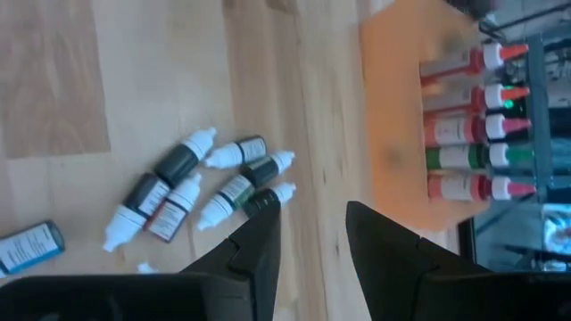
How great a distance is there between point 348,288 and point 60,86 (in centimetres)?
29.8

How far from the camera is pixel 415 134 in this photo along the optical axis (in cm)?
28.8

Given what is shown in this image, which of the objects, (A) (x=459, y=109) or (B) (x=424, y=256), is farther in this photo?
(A) (x=459, y=109)

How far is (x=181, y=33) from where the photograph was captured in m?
0.205

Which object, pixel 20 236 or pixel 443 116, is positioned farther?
pixel 443 116

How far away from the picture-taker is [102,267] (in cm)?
17.0

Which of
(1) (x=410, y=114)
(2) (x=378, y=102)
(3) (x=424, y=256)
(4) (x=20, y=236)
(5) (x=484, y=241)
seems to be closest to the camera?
(3) (x=424, y=256)

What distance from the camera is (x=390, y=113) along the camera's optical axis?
1.010 feet

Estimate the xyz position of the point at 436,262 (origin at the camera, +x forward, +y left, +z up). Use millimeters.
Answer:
(61, -32, -21)

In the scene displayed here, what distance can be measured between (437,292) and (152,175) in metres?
0.163

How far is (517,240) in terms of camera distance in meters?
3.369

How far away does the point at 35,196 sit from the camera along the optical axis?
0.153m

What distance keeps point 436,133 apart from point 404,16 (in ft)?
0.562

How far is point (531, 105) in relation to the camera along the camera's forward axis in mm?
2277

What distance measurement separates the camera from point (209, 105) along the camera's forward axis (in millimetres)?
216

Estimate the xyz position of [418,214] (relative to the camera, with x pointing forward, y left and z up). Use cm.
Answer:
(29.1, -13.4, -5.3)

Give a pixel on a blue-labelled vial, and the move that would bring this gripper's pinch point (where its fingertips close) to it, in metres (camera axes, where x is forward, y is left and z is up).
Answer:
[26,245], offset (0.027, 0.134, -0.021)

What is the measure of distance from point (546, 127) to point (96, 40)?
302.7cm
